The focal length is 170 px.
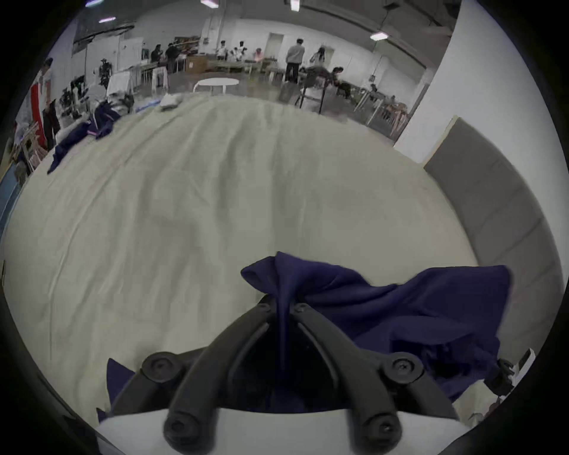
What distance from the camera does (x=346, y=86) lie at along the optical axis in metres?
4.564

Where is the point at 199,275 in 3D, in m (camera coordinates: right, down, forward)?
(-0.087, 0.049, 0.155)

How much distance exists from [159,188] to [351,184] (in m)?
0.340

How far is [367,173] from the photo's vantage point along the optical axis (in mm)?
375

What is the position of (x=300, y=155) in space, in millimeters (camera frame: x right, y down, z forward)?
(33, -151, 330)

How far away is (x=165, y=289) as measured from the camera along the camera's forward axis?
5.37 inches

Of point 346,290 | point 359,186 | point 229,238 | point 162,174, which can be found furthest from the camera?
point 359,186

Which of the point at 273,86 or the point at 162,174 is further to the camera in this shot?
the point at 273,86

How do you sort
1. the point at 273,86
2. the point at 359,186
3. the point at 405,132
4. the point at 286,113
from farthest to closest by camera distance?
the point at 273,86 → the point at 405,132 → the point at 286,113 → the point at 359,186

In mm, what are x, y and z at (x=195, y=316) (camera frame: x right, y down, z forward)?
(-85, 84, 132)

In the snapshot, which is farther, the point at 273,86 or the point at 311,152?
the point at 273,86

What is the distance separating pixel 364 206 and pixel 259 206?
0.635 ft

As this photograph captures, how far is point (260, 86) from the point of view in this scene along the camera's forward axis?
3.110 metres

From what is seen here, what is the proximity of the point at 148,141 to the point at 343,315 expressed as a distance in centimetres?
46.6

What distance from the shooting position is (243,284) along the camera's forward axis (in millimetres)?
163

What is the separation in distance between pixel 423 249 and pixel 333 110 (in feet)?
12.311

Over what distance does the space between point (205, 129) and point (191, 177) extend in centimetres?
18.6

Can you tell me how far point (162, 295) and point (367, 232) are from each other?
290mm

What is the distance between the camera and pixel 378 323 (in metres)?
0.143

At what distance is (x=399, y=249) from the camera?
0.251 meters

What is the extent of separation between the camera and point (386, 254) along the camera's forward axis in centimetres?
23.7

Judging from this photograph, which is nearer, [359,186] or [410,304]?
[410,304]

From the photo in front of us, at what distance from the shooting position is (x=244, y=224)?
0.203 meters
